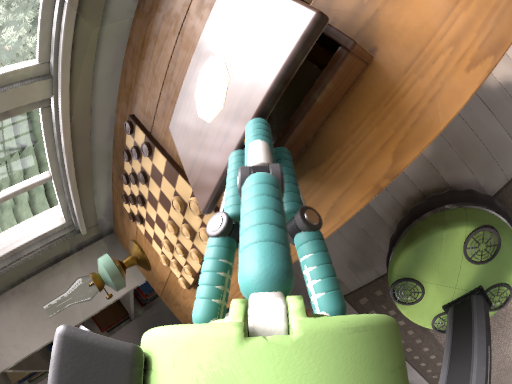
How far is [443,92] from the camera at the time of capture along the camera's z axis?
14.2cm

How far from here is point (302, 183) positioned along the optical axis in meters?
0.260

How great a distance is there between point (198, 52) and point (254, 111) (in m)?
0.097

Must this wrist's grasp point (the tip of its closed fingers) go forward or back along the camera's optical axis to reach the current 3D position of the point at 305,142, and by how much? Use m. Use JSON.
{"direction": "forward", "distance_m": 0.090}

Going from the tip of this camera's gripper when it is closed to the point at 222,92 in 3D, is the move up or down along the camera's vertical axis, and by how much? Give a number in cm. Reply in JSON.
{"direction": "up", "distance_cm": 4.7}

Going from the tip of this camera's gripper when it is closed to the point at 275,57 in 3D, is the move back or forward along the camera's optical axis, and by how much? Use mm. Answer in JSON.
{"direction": "back", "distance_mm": 24}

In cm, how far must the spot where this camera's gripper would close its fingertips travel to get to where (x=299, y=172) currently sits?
13.4

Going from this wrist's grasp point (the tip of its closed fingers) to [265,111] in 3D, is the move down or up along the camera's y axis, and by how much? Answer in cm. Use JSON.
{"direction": "up", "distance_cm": 2.5}

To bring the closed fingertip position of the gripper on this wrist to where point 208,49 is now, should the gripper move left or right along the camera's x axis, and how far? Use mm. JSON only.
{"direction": "left", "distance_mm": 38}

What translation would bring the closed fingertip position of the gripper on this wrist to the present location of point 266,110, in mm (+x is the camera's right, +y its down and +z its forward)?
(3, -26, -7)

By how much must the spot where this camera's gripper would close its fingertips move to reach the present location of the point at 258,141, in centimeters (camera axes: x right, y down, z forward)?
(-0.1, -0.5, -2.4)

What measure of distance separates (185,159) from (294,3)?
0.153m

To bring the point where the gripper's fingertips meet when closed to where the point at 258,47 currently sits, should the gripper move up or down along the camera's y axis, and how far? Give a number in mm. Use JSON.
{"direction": "up", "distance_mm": 62}

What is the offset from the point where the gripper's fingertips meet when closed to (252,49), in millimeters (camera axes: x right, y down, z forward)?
(-4, -63, -11)

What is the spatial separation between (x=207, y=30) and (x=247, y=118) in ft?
0.317

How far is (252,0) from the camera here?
114 mm

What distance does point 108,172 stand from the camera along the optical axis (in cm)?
69.5

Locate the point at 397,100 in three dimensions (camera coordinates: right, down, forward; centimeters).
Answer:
(12.0, -7.8, 17.0)

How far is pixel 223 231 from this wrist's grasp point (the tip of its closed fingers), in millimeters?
47

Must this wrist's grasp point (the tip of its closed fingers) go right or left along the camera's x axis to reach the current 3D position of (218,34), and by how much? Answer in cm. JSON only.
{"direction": "left", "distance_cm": 2.9}
